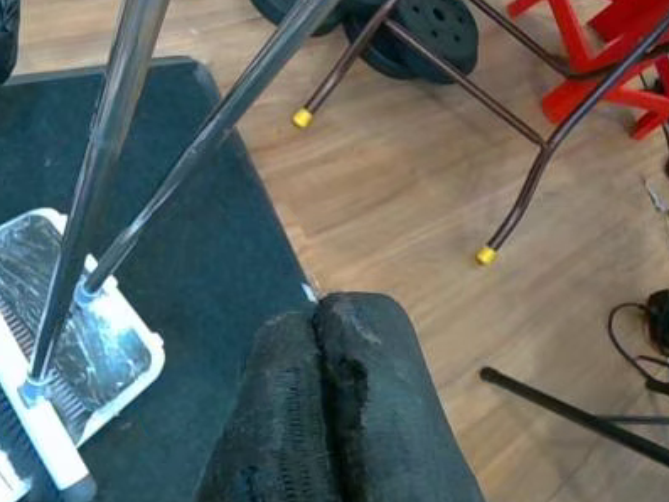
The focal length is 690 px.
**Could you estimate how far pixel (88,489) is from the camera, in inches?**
26.0 in.

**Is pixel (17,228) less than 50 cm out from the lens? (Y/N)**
N.

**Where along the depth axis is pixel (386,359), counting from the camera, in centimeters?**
7.6 cm.

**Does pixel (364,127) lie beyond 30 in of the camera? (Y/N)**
Y.

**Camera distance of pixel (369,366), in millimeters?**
74 mm.

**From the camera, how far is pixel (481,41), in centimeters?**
139.8 cm.

